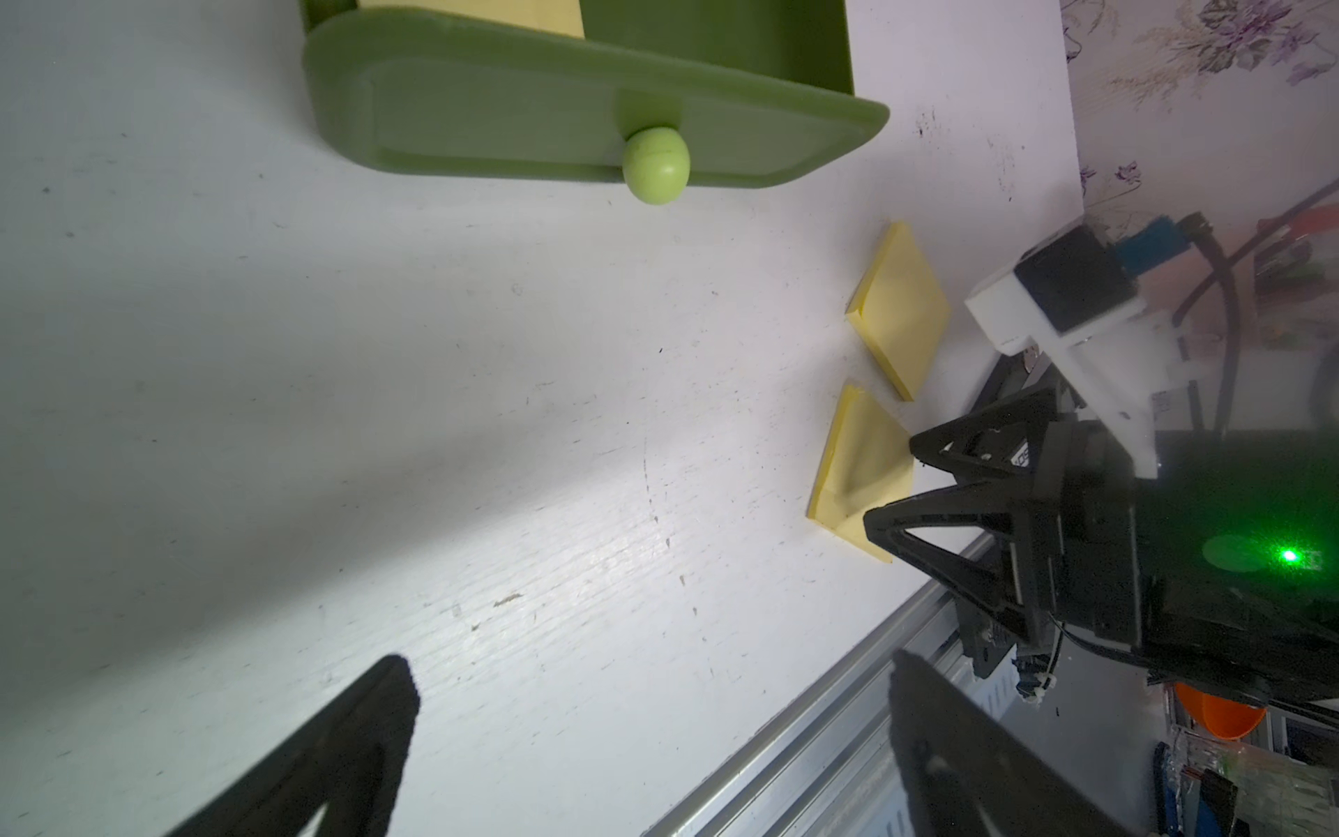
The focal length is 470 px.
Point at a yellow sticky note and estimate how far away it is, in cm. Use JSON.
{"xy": [867, 463], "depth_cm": 28.0}
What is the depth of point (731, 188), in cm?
23.1
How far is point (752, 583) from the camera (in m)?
0.24
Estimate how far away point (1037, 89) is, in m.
0.42
